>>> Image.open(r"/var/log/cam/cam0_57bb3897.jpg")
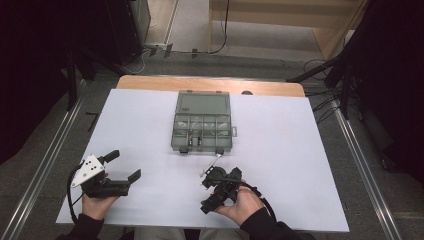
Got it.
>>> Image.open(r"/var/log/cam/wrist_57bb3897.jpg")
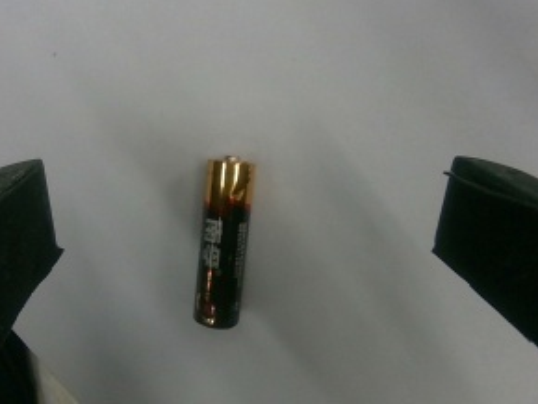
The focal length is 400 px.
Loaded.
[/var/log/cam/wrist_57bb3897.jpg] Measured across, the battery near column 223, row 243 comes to 0.013m.
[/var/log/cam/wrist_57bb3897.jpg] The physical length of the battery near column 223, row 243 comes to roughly 0.050m.
